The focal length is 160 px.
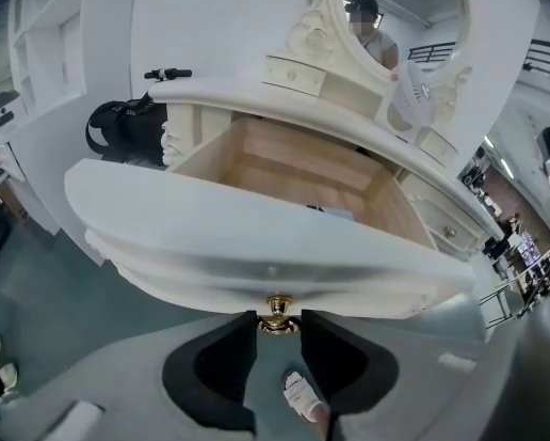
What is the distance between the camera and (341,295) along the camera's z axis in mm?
107

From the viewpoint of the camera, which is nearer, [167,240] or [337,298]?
[167,240]

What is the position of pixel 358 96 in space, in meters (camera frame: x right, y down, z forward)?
(0.246, -0.381, 0.391)

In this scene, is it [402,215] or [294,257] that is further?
[402,215]

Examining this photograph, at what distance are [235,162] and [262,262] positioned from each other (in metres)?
0.253

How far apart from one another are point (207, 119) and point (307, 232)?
29.5 centimetres

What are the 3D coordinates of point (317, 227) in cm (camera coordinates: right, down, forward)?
(2.5, 0.4, 9.5)

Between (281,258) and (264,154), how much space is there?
0.288 m

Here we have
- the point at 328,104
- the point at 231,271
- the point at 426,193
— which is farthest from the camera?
the point at 328,104

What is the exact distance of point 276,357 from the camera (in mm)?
558

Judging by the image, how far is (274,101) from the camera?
199mm

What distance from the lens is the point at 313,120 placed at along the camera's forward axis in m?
0.204

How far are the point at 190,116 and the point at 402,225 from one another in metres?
0.392

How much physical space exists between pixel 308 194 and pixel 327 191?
0.051 m

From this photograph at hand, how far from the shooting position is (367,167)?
0.300 m

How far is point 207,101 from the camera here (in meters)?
0.207

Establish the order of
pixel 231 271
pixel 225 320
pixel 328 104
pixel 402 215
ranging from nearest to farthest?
pixel 225 320
pixel 231 271
pixel 402 215
pixel 328 104

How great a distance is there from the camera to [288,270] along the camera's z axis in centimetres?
9.3

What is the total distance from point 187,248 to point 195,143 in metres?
0.280

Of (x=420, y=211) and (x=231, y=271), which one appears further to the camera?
(x=420, y=211)

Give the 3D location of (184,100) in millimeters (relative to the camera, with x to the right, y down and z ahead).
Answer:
(-144, -192, 210)

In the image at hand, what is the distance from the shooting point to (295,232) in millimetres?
93

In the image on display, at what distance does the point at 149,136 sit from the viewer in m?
0.377
